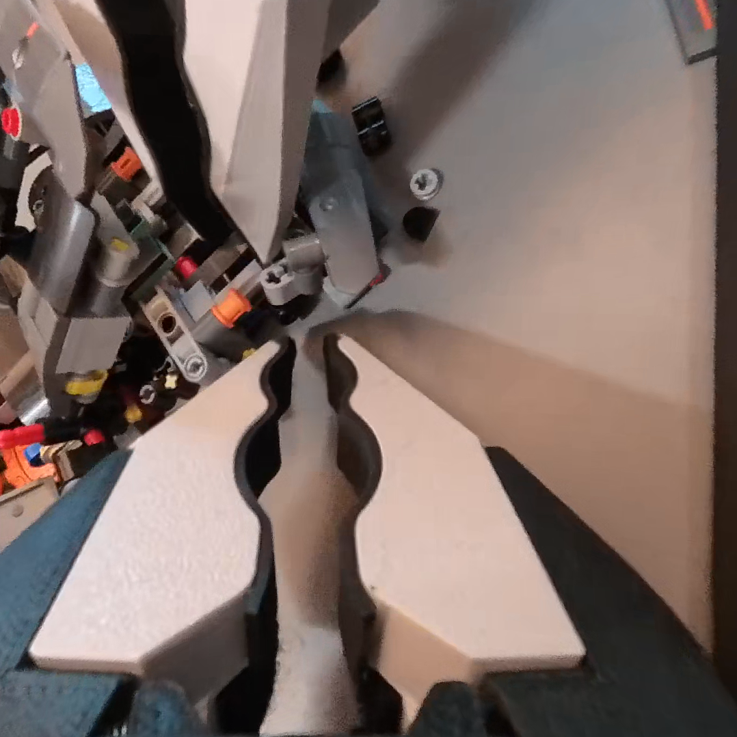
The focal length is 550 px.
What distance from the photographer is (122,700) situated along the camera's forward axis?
5.5 cm

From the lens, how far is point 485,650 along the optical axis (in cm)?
6.3

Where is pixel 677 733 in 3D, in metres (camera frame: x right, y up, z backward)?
(0.031, -0.038, -0.058)

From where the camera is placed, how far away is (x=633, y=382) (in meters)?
0.133

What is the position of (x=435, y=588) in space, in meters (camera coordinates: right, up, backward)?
(0.008, -0.029, -0.071)

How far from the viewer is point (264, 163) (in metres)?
0.116

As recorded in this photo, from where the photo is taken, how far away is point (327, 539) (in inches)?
5.73

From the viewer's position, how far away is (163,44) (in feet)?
0.390

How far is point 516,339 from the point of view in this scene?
0.469ft

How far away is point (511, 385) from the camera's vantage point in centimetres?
14.1

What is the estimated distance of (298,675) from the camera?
5.48 inches
